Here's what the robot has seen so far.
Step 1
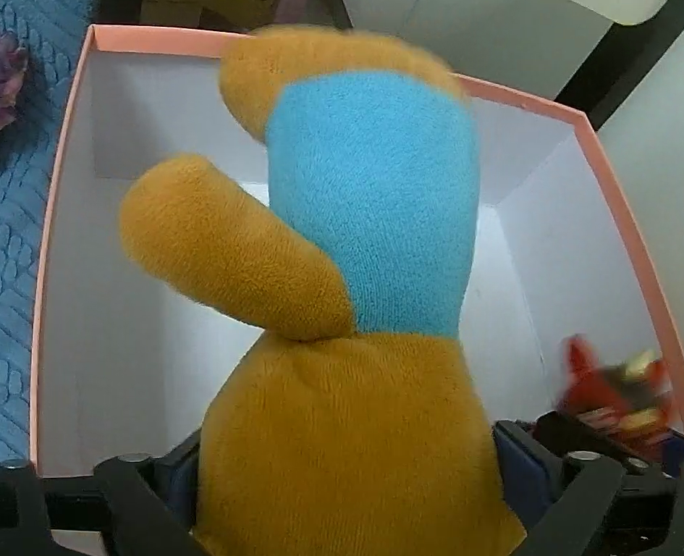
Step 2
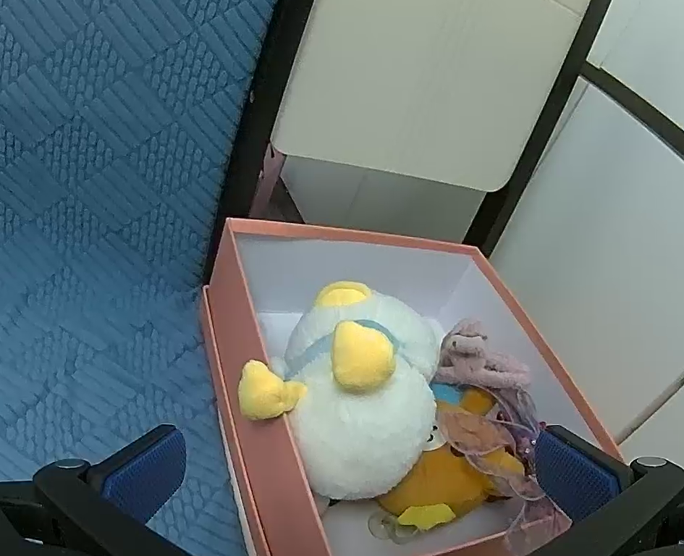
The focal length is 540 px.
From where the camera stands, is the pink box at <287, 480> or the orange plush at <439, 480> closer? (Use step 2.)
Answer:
pink box
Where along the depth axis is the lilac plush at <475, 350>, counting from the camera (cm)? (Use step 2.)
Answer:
52
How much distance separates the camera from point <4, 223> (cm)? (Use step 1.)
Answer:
29
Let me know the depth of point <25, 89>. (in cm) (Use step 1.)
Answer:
27
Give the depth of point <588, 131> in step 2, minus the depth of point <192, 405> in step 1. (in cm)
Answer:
34
